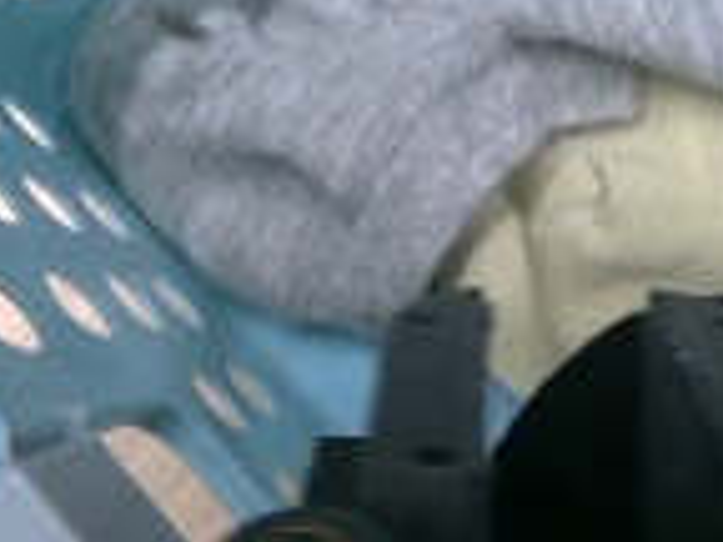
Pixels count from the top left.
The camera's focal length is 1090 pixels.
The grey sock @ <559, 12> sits 14 centimetres from the camera.
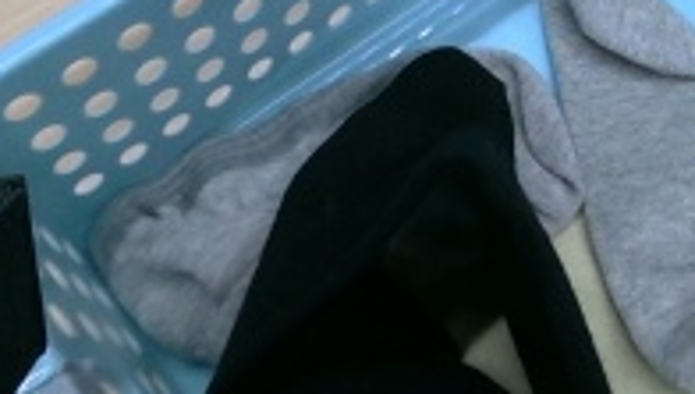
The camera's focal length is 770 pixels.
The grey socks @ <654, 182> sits 23 centimetres from the camera.
